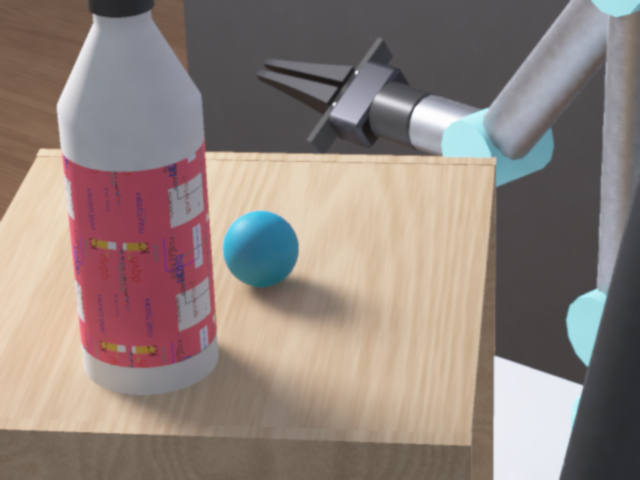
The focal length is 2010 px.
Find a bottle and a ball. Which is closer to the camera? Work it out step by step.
Bottle: pixel (138, 207), depth ≈ 91.2 cm
Ball: pixel (260, 248), depth ≈ 102.4 cm
Comparison: 91.2 < 102.4
Answer: bottle
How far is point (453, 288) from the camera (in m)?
1.04
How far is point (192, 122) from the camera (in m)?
0.91
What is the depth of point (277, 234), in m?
1.03
